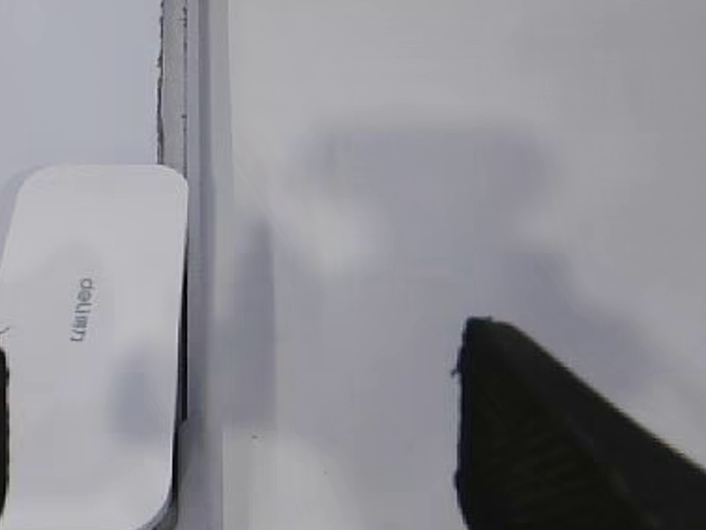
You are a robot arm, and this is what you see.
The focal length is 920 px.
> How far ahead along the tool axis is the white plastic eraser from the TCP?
0.16 meters
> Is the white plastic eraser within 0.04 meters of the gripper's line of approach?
no
